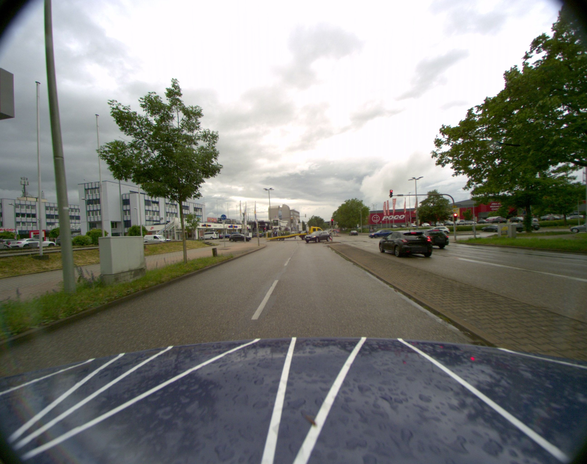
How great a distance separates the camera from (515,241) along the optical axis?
616 inches

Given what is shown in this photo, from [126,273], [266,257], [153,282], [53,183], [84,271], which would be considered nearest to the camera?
[53,183]

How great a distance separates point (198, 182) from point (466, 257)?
1403cm

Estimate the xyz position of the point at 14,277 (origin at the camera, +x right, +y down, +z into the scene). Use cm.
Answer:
(-1106, 171, 814)

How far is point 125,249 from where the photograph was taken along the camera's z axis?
594 cm

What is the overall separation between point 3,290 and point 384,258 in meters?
15.4

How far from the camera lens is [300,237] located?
39.8m

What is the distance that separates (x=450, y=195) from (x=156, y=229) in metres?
64.8

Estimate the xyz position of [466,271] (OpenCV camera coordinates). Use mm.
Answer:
(6434, 1410, 7706)

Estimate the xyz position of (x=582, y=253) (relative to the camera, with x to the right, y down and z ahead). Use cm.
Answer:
(1505, 99, 1077)

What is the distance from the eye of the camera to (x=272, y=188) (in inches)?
1602

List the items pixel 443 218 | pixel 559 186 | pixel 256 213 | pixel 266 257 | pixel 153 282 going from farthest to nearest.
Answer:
pixel 256 213 > pixel 443 218 > pixel 559 186 > pixel 266 257 > pixel 153 282

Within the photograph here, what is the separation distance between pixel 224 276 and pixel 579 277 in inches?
466

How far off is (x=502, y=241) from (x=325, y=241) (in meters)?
18.4

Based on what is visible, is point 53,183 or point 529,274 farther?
point 529,274

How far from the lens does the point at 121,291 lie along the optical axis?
17.6 feet

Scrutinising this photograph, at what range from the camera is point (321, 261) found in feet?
37.5

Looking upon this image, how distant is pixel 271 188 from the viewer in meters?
40.7

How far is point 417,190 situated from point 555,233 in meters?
16.9

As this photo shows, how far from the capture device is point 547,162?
30.7 feet

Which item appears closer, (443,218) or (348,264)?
(348,264)

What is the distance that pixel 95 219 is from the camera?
56400 millimetres

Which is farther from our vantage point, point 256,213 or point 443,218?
point 256,213
